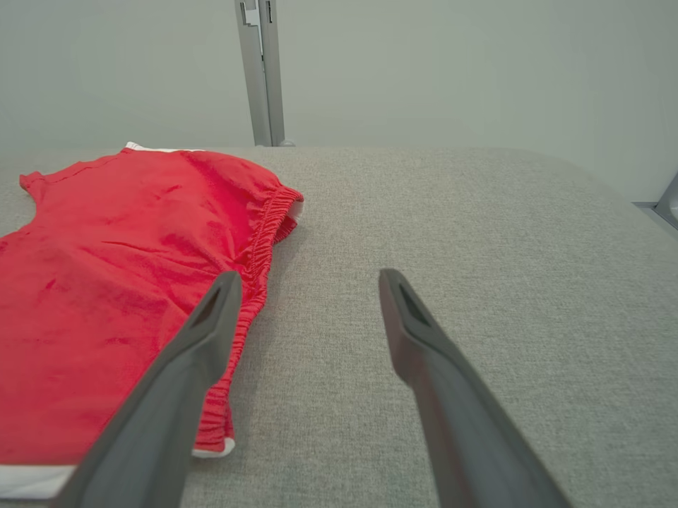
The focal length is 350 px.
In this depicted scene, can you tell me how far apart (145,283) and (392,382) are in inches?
6.28

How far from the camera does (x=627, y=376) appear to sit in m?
0.199

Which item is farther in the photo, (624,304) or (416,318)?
(624,304)

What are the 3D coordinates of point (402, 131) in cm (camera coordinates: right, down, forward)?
(13.2, -25.3, 73.7)

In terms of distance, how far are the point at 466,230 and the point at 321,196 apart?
0.125m

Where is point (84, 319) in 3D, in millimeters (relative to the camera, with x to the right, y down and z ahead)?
(-154, 40, 195)

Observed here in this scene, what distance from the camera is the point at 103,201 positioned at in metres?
0.290

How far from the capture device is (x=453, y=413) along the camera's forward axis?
6.7 centimetres

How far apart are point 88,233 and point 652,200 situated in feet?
3.623

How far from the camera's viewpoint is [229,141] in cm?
72.4

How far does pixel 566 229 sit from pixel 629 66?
23.72 inches

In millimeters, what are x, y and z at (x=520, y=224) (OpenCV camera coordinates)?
(148, -25, 302)

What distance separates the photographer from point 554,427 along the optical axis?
0.176 meters

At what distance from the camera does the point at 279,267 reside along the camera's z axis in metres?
0.245

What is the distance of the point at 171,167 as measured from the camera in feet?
1.085

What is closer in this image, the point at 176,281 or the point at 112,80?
the point at 176,281

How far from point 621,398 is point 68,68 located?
0.902 meters

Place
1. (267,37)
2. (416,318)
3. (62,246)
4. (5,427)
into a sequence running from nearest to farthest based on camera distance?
1. (416,318)
2. (5,427)
3. (62,246)
4. (267,37)

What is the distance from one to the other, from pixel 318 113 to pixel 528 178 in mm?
458

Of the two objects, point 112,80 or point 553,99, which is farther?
point 553,99

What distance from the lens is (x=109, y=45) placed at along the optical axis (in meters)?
0.593

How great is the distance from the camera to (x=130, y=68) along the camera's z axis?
2.035 ft

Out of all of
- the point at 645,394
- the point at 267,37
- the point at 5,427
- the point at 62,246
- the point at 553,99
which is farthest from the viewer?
the point at 553,99
